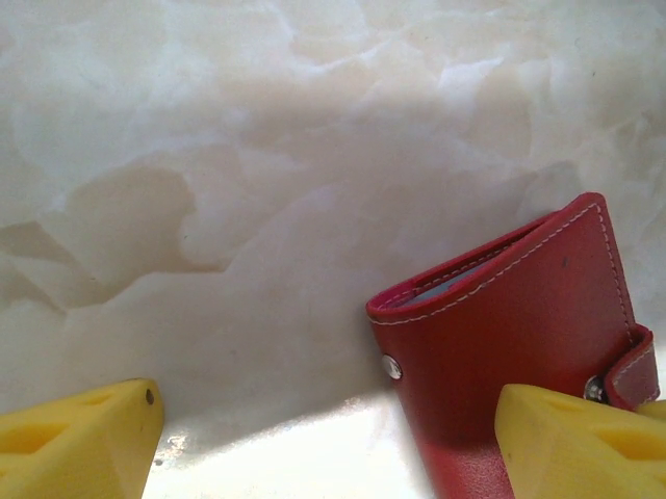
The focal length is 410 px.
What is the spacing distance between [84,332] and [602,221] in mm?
138

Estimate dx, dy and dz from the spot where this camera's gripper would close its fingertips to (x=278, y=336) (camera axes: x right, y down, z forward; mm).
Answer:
(-13, -13, 9)

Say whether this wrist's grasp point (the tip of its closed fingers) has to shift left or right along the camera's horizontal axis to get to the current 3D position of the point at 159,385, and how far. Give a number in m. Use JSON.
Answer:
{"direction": "left", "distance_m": 0.040}

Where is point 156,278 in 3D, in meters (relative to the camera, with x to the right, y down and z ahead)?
(-0.038, 0.006, 0.092)

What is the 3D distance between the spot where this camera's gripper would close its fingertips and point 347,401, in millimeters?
19

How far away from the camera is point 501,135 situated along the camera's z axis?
4.58 inches

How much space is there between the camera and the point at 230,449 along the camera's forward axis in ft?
0.34

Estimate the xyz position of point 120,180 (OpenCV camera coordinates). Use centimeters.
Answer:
(-4.4, -1.6, 8.8)

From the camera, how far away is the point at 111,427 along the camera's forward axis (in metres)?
0.07

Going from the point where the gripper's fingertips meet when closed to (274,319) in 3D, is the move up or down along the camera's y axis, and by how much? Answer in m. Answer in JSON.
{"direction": "up", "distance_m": 0.018}

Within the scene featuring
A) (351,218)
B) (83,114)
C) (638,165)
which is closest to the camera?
(83,114)

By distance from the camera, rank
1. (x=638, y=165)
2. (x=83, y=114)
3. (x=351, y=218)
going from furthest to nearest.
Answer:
(x=638, y=165), (x=351, y=218), (x=83, y=114)

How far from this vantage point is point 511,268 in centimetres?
10.3

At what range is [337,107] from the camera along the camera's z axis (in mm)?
101

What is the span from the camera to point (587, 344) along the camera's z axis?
11.4 cm

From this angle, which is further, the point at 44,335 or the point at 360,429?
the point at 360,429

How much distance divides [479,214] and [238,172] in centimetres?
6.8

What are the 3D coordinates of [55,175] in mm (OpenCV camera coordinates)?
(-56, -16, 84)

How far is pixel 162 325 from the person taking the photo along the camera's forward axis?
94 millimetres

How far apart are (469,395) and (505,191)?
2.30 inches

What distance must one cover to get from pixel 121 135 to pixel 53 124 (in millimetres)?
13

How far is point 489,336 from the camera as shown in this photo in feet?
0.33

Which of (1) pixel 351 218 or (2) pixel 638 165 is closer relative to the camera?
(1) pixel 351 218

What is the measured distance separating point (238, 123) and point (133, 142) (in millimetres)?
23

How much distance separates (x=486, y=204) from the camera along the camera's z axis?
118 millimetres

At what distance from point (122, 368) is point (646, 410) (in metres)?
0.13

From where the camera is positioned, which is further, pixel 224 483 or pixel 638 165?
pixel 638 165
